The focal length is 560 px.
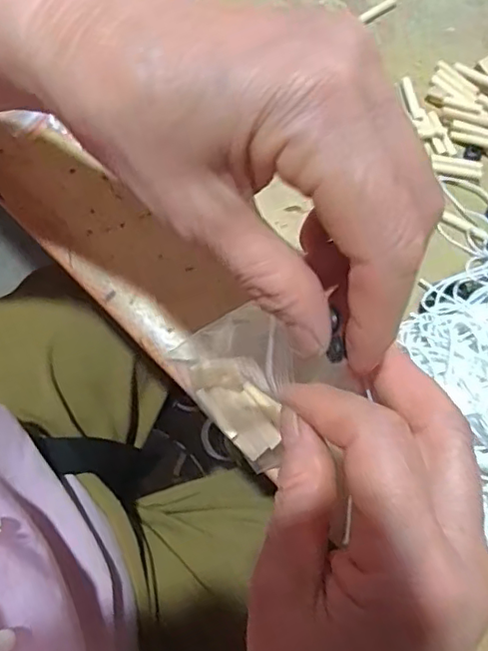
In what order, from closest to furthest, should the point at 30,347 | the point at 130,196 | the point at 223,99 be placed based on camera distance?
the point at 223,99 < the point at 130,196 < the point at 30,347

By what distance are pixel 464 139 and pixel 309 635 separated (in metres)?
0.28

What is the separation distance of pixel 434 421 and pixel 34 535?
23.8 cm

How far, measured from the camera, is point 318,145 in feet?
0.44

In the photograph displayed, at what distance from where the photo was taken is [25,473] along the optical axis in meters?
0.36

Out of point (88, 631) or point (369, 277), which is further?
point (88, 631)

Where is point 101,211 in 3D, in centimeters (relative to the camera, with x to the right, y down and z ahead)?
(-8.4, -6.6, 32.3)

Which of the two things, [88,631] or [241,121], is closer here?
[241,121]

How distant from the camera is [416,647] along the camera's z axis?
14.6 centimetres

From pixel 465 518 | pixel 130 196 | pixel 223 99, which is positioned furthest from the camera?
pixel 130 196

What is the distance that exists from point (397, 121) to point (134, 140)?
0.233ft

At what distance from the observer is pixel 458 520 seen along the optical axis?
16.6 cm

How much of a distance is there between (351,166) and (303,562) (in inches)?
4.59

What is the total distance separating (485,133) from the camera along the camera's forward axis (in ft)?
1.09

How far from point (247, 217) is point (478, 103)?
241 millimetres

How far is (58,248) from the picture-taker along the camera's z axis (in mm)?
319

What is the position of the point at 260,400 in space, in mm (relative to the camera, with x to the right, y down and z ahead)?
(7, 36, 269)

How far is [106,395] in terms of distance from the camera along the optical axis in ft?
1.44

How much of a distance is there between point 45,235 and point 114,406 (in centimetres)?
17.0

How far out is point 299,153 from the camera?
13.5 cm

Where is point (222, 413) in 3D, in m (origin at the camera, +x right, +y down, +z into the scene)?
(-0.012, 0.045, 0.282)

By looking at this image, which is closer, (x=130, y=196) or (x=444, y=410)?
(x=444, y=410)

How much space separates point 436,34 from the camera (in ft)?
1.15
